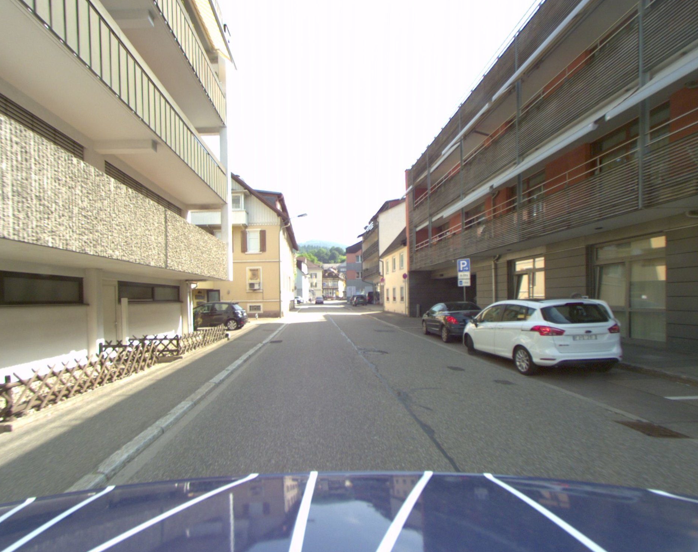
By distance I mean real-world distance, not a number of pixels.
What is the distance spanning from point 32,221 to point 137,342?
5833 millimetres

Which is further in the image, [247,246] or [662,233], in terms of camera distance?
[247,246]

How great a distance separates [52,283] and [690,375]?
40.7ft

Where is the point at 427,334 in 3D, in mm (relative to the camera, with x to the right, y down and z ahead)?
(3182, 2503, 14496)

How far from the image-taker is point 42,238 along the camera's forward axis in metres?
3.82

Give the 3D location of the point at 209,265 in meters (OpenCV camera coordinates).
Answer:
(-4.29, -0.29, 9.90)

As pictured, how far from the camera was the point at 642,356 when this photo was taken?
9.08 metres

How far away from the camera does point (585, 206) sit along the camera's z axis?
31.7ft

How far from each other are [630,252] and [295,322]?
1696cm

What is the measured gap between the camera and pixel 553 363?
667 cm

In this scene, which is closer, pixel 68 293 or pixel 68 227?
pixel 68 227

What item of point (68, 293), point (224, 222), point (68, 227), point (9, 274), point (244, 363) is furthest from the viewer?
point (224, 222)

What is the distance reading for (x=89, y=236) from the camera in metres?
4.67

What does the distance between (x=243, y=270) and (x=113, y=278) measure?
62.0 feet

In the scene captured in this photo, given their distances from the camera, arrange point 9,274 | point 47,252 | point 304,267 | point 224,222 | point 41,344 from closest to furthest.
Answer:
point 47,252
point 9,274
point 41,344
point 224,222
point 304,267

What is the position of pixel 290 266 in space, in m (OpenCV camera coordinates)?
(-6.71, -1.03, 37.36)

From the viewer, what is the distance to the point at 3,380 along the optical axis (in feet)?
15.5

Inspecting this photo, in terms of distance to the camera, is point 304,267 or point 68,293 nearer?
point 68,293

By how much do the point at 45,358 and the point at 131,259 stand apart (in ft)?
8.19

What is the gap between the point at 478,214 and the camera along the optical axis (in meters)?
19.6

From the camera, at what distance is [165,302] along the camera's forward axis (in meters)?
10.5

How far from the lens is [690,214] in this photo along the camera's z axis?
8159 mm

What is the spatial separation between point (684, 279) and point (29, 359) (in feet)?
45.5
